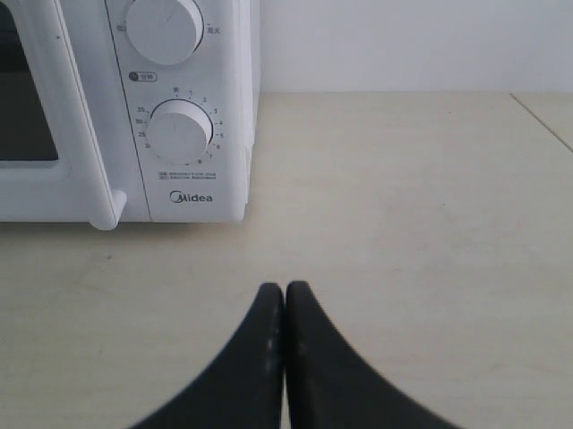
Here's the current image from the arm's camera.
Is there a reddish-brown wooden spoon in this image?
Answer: no
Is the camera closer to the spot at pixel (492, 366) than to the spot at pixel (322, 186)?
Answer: yes
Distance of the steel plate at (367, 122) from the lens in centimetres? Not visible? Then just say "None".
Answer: None
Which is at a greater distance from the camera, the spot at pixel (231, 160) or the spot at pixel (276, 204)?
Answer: The spot at pixel (276, 204), it's more distant.
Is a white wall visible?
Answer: yes
